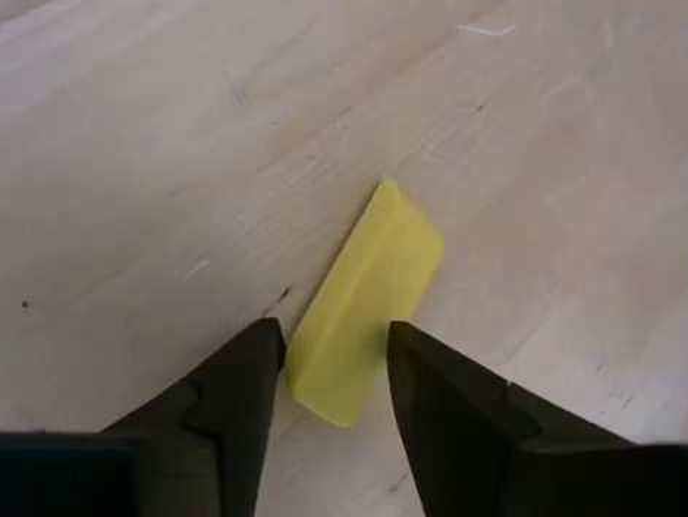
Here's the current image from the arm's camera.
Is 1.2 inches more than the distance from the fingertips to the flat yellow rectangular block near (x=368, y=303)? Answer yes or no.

Yes

